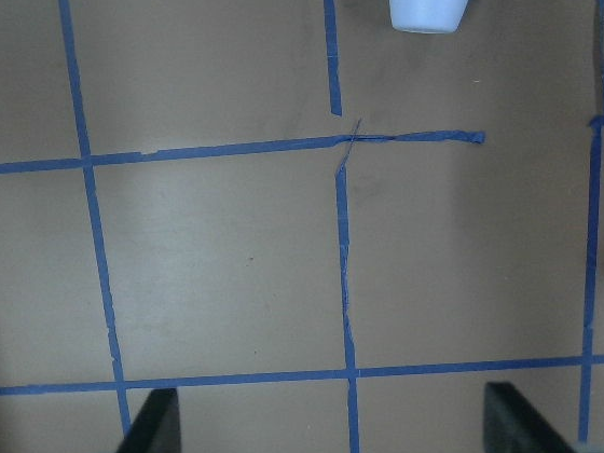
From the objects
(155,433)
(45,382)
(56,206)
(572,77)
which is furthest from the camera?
(45,382)

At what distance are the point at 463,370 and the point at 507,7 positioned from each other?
1.150ft

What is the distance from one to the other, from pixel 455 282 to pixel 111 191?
1.144 ft

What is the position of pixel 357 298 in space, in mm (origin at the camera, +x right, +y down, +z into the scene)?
(55, 72, 503)

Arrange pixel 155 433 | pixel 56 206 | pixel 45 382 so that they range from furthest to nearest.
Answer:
pixel 45 382 > pixel 56 206 > pixel 155 433

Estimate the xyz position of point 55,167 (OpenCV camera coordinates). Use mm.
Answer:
(-240, -57, 480)

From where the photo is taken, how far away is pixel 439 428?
0.53m

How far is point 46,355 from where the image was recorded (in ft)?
1.72

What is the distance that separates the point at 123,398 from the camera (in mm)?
533

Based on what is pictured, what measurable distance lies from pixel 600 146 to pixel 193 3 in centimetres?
39.5

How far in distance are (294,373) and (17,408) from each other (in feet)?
1.00

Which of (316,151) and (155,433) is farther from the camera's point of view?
(316,151)

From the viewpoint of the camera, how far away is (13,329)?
1.698 feet

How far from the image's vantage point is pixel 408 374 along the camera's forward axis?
52.0cm

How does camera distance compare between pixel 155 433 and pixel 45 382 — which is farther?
pixel 45 382

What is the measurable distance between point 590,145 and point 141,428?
0.48 m

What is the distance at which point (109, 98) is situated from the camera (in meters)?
0.47

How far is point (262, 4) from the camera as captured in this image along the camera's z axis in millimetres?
446

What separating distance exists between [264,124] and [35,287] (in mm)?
289

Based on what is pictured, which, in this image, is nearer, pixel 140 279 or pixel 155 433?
pixel 155 433

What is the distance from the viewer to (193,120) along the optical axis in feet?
1.54

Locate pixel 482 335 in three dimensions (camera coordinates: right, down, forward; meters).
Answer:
(0.181, 0.110, 0.510)

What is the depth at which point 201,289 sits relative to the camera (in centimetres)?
50.4
